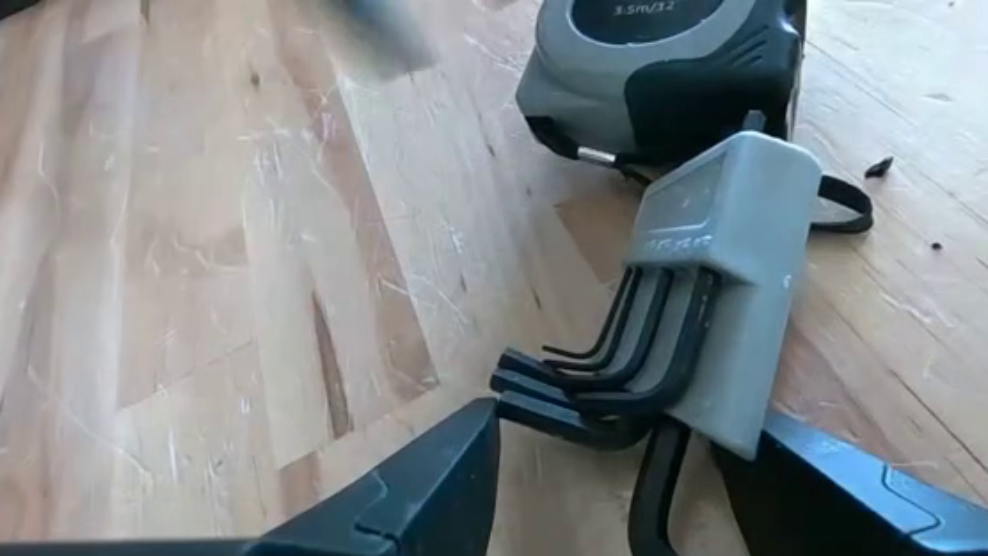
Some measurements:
Looking at the hex keys at (693, 338), you'd find the gripper off to the left in this shot.
The position of the tape measure at (665, 64), relative to the hex keys at (693, 338) in the camera's left/right, up/down and forward/back directions, is 1mm to the left, 52mm up and 20mm forward.
